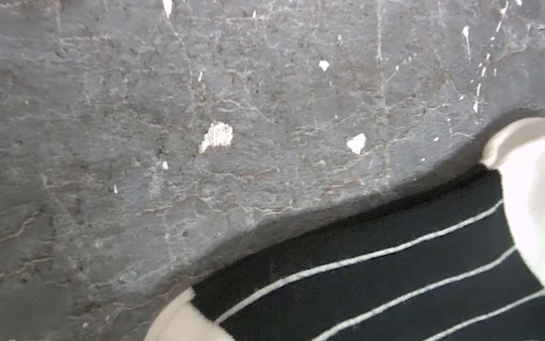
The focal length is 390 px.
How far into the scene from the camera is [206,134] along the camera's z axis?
0.384 feet

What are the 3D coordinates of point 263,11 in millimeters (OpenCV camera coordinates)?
(-4, -47, 129)

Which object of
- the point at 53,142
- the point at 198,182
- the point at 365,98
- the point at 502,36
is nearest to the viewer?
the point at 53,142

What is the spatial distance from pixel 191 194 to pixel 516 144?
5.04 inches

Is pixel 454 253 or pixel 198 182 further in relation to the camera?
pixel 454 253

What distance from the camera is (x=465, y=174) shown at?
0.554ft

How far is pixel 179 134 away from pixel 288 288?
0.054 m

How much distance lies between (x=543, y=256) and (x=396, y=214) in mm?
63

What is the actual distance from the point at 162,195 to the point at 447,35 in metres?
0.123

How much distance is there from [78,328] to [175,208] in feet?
0.136

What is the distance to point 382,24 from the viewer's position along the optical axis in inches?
5.99

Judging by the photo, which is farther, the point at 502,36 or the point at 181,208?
the point at 502,36

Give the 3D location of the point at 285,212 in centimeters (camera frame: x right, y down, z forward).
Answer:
(0.3, 1.3, 12.9)

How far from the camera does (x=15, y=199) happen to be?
0.293ft

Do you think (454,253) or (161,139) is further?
(454,253)

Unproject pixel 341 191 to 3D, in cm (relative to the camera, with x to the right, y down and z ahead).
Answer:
(2.1, 0.7, 14.0)

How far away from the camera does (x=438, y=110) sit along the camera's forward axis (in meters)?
0.164

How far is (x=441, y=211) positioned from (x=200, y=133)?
0.295ft

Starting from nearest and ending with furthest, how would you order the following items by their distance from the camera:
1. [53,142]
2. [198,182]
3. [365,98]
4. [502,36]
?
1. [53,142]
2. [198,182]
3. [365,98]
4. [502,36]

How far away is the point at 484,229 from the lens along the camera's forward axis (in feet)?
0.519

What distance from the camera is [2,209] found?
0.087 metres

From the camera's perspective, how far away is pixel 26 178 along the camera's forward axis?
9.1 cm

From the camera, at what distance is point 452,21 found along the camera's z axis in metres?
0.169
